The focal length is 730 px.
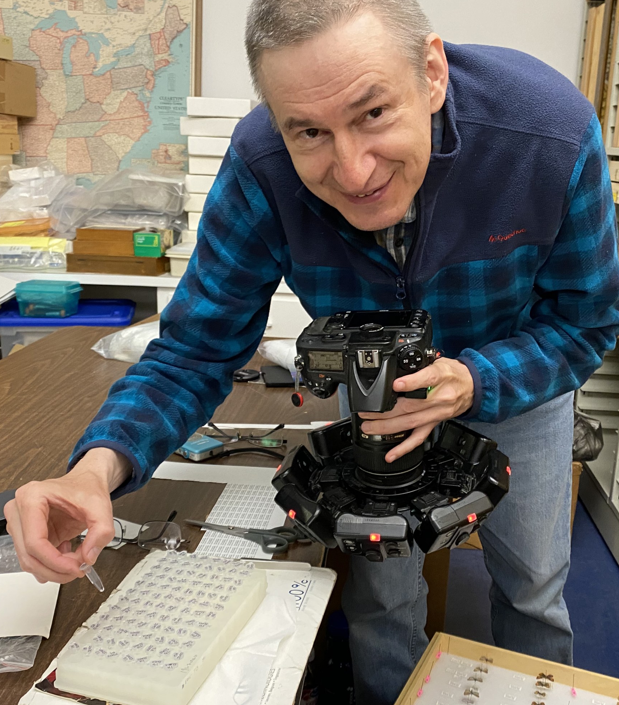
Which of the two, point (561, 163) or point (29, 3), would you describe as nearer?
point (561, 163)

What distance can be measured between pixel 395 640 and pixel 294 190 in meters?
0.82

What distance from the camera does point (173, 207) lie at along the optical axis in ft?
9.35

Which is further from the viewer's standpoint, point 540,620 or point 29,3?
point 29,3

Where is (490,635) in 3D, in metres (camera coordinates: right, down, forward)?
(0.48, 0.76, 1.93)

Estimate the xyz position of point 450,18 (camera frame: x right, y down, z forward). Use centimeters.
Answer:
(55, -130, 286)

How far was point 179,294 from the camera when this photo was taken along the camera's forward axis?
3.65 ft

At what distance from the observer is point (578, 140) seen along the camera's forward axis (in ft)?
3.27

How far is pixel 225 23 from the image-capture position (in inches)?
116

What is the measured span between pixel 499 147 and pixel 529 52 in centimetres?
224

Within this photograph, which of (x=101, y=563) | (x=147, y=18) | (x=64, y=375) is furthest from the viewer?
(x=147, y=18)

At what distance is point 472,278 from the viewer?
3.50ft

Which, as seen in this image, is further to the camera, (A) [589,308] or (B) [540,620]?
(B) [540,620]

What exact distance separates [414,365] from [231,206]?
0.45 m

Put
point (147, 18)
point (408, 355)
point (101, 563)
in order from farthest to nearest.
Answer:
point (147, 18), point (101, 563), point (408, 355)

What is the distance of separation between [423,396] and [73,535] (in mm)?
439

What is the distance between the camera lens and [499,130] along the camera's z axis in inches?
39.5

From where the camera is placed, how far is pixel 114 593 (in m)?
0.86

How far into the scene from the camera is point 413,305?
1.09 m

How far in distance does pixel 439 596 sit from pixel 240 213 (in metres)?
1.11

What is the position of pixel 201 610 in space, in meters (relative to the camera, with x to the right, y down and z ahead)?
(-0.12, 0.29, 0.81)

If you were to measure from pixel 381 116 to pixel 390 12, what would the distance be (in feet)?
0.36

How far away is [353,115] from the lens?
2.62 ft
